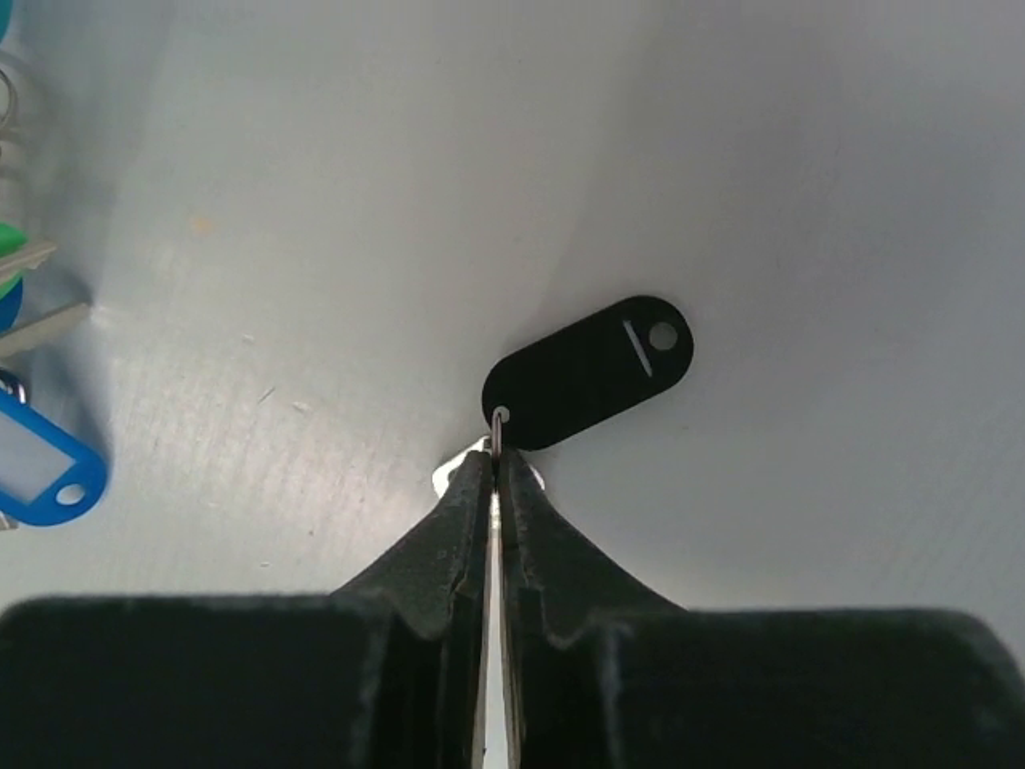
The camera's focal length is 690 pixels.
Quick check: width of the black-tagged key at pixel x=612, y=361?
0.9 inches

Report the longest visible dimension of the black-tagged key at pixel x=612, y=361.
1.8 inches

